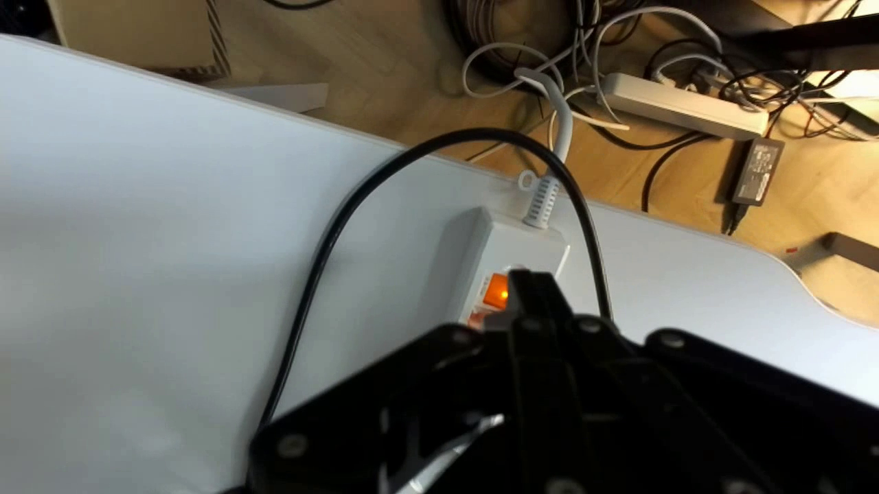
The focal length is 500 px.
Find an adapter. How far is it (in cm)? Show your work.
Position in the image: (759, 171)
Endpoints: (743, 208), (769, 139)
Span in pixels = √((769 − 743)² + (208 − 139)²) = 74 px
Actual span ≈ 14.4 cm
Distance from the camera = focal length × actual span ÷ span in pixels = 500 × 14.4 ÷ 74 = 97.3 cm
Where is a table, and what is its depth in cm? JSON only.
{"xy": [137, 206], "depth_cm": 30.9}
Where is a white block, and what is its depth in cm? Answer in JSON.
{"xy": [683, 106], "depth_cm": 94.2}
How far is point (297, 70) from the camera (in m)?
0.989
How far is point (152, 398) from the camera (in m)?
0.350
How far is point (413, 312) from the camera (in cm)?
33.3
